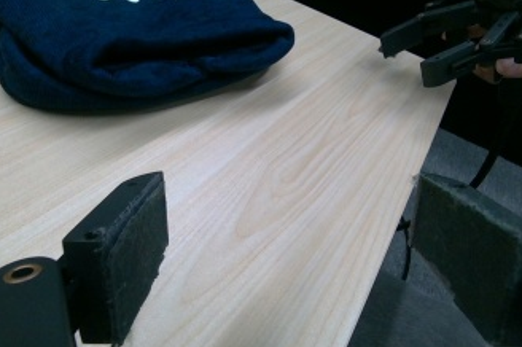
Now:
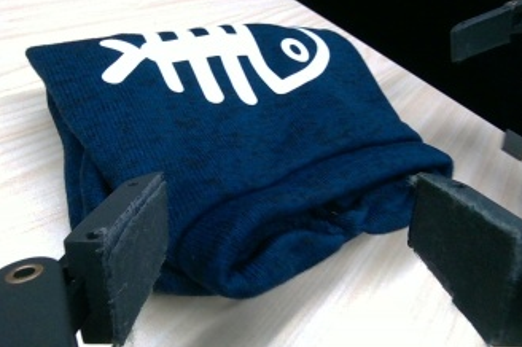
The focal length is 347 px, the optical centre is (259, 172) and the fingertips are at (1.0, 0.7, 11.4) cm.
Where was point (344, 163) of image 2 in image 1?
[198, 26]
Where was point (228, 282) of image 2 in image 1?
[94, 69]
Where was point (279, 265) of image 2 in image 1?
[143, 79]
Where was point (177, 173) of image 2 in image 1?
[66, 28]
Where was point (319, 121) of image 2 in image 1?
[185, 8]
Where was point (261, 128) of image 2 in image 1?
[140, 15]
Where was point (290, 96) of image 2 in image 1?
out of view
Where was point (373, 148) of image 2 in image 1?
[225, 21]
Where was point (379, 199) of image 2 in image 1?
[231, 53]
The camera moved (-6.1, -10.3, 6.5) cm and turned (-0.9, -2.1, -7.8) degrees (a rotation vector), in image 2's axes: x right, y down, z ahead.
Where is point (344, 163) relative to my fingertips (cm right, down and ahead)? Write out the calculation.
Match in image 1: (198, 26)
Lens distortion: small
Without the rotation = (198, 26) rotated by (0.9, 2.1, 7.8) degrees = (231, 14)
Parallax in y = 14 − 163 = -149 px
Pixels from centre = 14 − 172 = -158 px
Depth = (focal length × move down − pixels from centre × move ahead) ÷ parallax = (347 × (-10.3) − (-158) × 6.5) ÷ (-149) = (-3574.1 − (-1027)) ÷ (-149) = -2547.1 ÷ (-149) = 17.1 cm
Right of the camera = (x − centre x) × depth ÷ focal length = (344 − 259) × 17.1 ÷ 347 = 4.2 cm
Down from the camera = (y − centre y) × depth ÷ focal length = (163 − 172) × 17.1 ÷ 347 = -0.4 cm
Offset = (right, down, depth) − fingertips = (4.2, -0.4, 17.1) − (1.0, 0.7, 11.4) = (3.2, -1.1, 5.7) cm
Between the fingers? no
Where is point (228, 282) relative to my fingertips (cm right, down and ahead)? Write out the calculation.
Match in image 1: (94, 69)
Lens distortion: small
Without the rotation = (94, 69) rotated by (0.9, 2.1, 7.8) degrees = (124, 44)
Parallax in y = 44 − 282 = -238 px
Pixels from centre = 44 − 172 = -128 px
Depth = (focal length × move down − pixels from centre × move ahead) ÷ parallax = (347 × (-10.3) − (-128) × 6.5) ÷ (-238) = (-3574.1 − (-832)) ÷ (-238) = -2742.1 ÷ (-238) = 11.5 cm
Right of the camera = (x − centre x) × depth ÷ focal length = (228 − 259) × 11.5 ÷ 347 = -1.0 cm
Down from the camera = (y − centre y) × depth ÷ focal length = (282 − 172) × 11.5 ÷ 347 = 3.6 cm
Offset = (right, down, depth) − fingertips = (-1.0, 3.6, 11.5) − (1.0, 0.7, 11.4) = (-2.0, 2.9, 0.1) cm
Between the fingers? no
